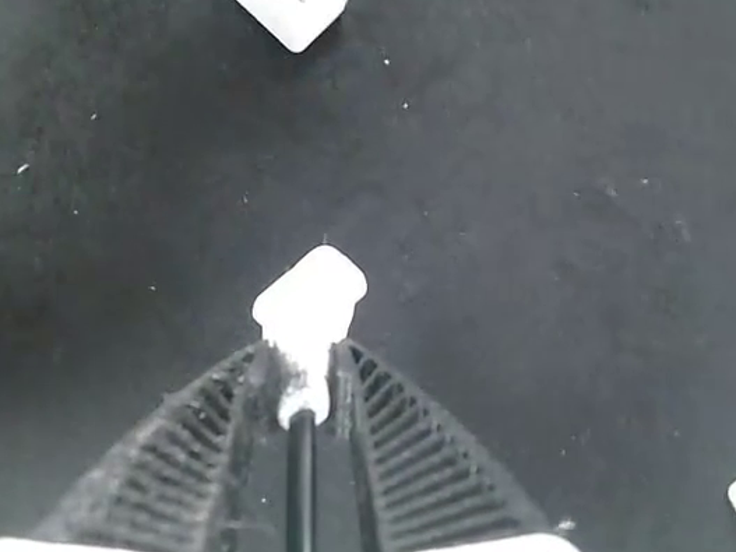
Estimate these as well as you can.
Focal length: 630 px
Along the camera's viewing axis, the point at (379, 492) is 9 cm out.
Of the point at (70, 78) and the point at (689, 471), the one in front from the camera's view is the point at (70, 78).
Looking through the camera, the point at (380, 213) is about 24 cm away.
